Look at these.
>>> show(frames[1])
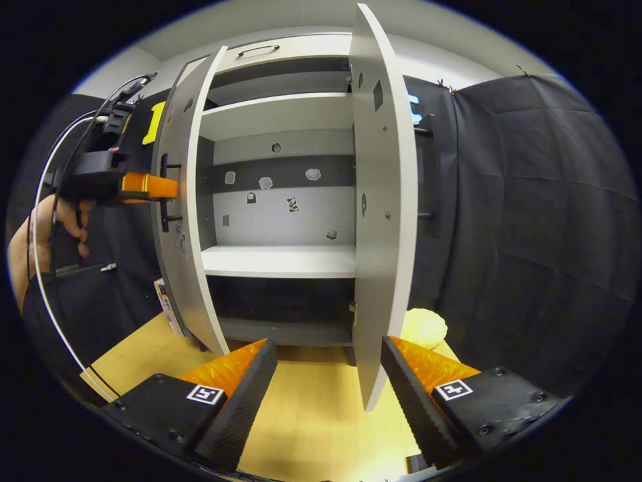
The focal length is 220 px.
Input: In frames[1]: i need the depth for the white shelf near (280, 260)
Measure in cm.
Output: 51.5
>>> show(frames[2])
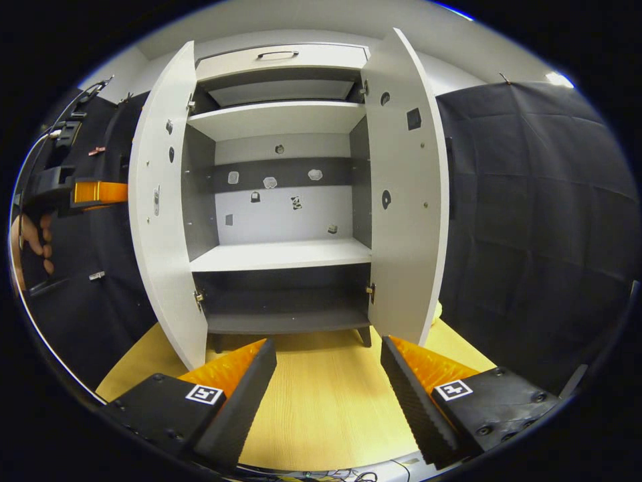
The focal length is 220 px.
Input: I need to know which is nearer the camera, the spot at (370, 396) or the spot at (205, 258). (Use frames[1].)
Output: spot at (370, 396)
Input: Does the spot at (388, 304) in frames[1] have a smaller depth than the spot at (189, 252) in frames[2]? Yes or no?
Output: yes
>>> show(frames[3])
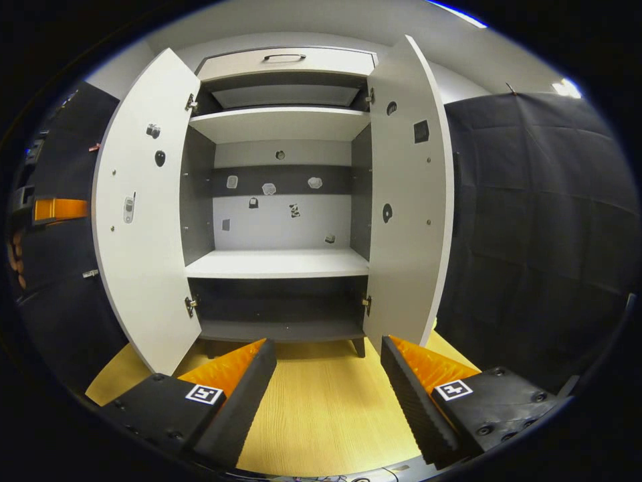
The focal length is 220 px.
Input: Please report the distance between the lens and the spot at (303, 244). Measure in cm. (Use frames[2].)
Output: 67.9
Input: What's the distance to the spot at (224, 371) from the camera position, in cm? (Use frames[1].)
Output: 8.9
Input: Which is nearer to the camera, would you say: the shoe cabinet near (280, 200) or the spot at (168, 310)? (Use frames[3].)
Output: spot at (168, 310)
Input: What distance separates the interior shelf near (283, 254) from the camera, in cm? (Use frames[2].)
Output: 55.7
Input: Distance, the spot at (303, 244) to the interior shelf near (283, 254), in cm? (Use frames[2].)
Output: 13.2
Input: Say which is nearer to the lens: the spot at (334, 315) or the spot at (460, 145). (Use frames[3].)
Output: spot at (334, 315)
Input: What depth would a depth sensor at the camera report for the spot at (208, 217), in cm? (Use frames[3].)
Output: 64.0
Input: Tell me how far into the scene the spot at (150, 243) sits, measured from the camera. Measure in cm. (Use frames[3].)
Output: 32.0
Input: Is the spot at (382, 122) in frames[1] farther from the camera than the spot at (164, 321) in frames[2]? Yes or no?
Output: no
